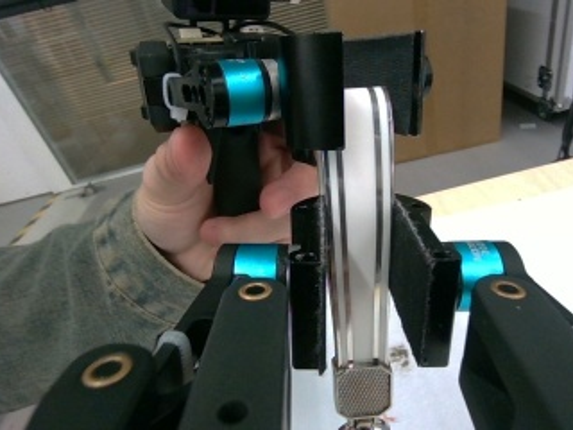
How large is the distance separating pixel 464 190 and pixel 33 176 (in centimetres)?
280.4

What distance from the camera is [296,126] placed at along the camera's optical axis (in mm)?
86

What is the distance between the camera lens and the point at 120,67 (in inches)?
89.06

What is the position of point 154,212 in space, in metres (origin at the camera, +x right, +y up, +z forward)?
(-0.062, 0.001, 0.189)

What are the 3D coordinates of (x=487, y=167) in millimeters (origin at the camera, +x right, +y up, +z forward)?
(894, 211, 1653)

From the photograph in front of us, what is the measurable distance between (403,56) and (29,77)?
8.927 ft

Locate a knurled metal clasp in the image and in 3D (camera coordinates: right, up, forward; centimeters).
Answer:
(362, 393), at (1.8, -4.3, 9.2)

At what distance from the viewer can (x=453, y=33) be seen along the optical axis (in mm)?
1537

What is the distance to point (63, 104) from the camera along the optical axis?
7.760 feet

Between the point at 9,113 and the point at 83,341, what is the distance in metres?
2.690

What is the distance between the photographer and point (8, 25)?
2126 millimetres

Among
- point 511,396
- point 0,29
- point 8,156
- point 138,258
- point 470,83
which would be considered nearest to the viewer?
point 511,396

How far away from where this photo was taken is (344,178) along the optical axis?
87 mm

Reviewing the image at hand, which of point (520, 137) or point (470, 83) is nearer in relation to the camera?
point (470, 83)

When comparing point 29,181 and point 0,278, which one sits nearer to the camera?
point 0,278

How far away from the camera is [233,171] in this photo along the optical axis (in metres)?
0.188

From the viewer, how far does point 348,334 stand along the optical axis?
9.2cm

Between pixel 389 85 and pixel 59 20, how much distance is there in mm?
2548
